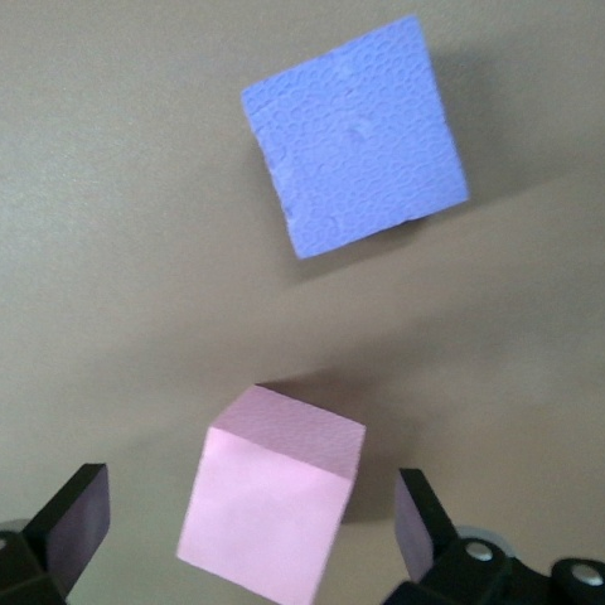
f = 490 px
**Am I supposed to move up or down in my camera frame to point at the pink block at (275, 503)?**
down

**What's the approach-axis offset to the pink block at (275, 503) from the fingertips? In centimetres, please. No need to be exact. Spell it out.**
two centimetres

